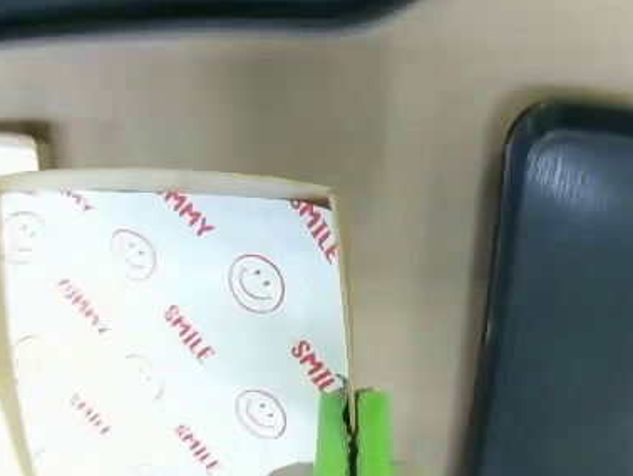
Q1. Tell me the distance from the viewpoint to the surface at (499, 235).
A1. 32.4 cm

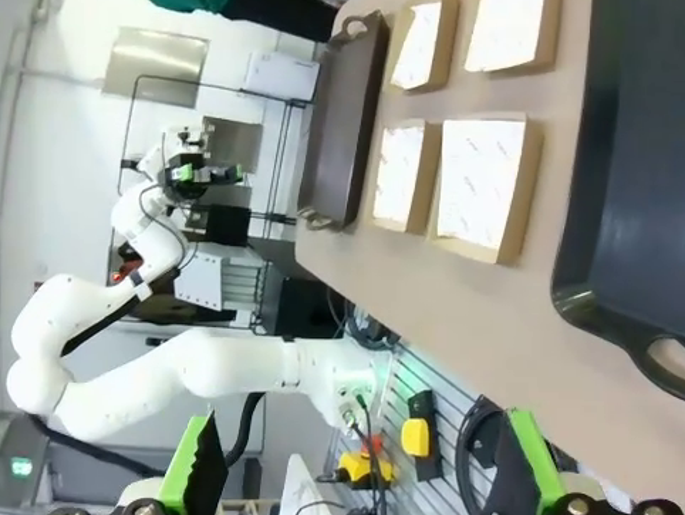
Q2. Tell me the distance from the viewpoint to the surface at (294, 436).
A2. 367.3 cm

